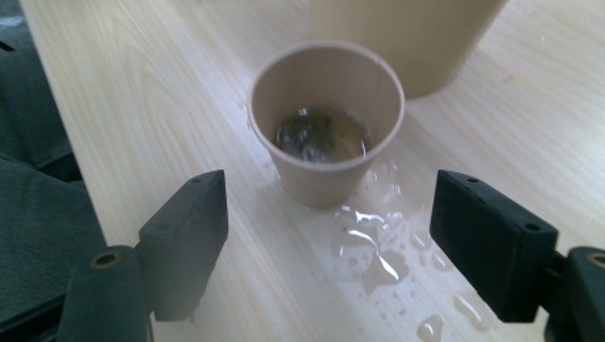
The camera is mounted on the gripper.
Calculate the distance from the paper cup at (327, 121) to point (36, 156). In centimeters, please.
35.1 cm
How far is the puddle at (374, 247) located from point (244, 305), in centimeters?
8.6 cm
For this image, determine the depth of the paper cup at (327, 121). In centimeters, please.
19.6 cm
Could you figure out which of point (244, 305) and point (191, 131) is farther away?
point (191, 131)
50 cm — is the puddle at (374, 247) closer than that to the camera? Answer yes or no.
yes
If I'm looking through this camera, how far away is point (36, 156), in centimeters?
34.8 cm
